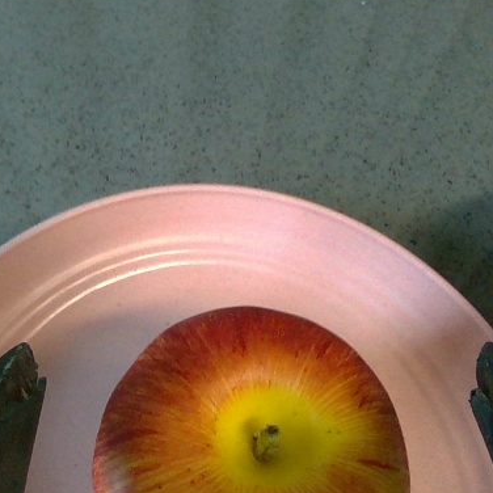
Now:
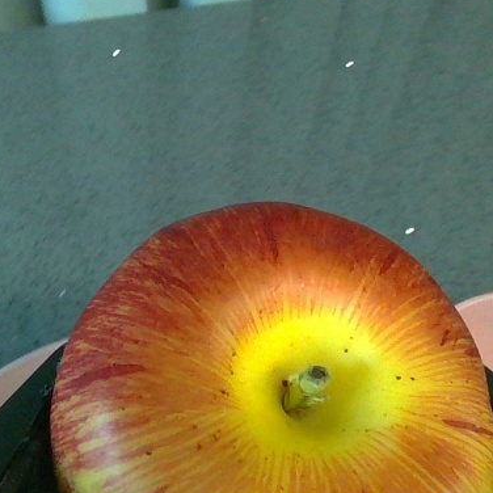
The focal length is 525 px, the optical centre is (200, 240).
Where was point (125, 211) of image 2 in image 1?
[188, 82]
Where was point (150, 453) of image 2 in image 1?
moved
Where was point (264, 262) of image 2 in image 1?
moved
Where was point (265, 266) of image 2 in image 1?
moved
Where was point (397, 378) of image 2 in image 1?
moved
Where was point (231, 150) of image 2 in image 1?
[305, 29]
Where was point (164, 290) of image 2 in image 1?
moved
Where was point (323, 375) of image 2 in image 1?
moved
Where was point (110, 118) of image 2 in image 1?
out of view
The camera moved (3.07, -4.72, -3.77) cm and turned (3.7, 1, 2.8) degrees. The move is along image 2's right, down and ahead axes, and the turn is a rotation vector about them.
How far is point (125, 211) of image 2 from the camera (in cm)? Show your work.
Same point in image 1: (188, 82)
Lens distortion: small
Without the rotation = (188, 82) rotated by (-3.7, -1, -2.8) degrees = (172, 119)
Parallax in y = 119 − 211 = -92 px
Pixels from centre = 119 − 240 = -121 px
Depth = (focal length × move down − pixels from centre × move ahead) ÷ parallax = (525 × (-4.72) − (-121) × (-3.77)) ÷ (-92) = (-2478 − 456.17) ÷ (-92) = -2934.17 ÷ (-92) = 31.9 cm
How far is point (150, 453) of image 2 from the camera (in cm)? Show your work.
Same point in image 1: it moved, so can't triangulate
Depth by eye ≈ 6.5 cm
